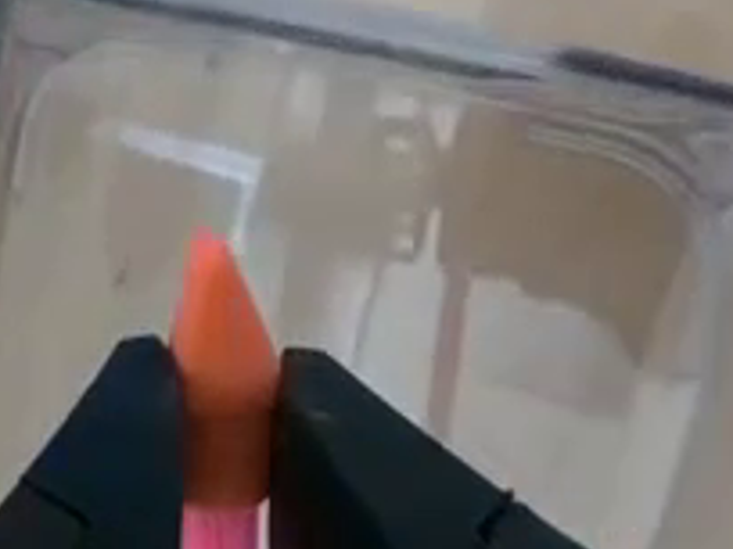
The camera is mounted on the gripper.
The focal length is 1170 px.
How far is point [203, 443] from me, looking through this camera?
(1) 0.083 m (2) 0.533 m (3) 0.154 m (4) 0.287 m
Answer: 1
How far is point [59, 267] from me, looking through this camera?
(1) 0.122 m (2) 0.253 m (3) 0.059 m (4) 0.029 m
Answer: 2
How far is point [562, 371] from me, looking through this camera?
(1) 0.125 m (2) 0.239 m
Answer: 2
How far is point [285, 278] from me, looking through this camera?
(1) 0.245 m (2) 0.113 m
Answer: 1
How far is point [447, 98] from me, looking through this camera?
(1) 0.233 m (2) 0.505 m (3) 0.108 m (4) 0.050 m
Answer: 1
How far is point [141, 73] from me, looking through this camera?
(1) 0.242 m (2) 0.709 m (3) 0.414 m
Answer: 1
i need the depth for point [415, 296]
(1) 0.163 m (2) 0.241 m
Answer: 2
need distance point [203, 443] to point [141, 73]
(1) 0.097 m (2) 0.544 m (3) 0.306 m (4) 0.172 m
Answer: 4
